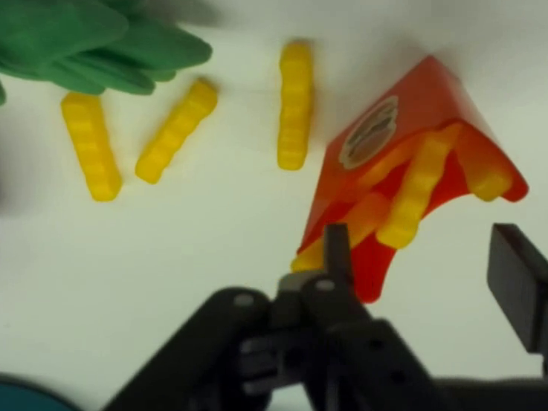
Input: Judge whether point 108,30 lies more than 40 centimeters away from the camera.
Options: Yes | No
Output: No
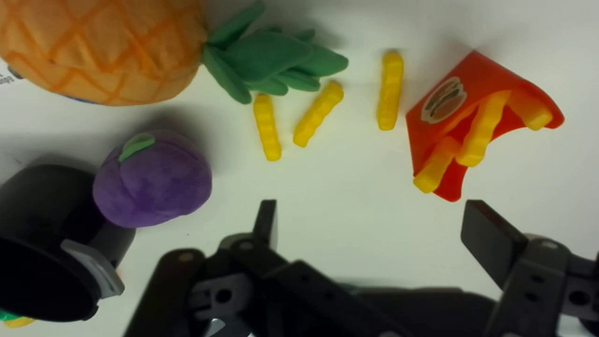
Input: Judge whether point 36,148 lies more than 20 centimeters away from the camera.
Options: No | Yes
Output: Yes
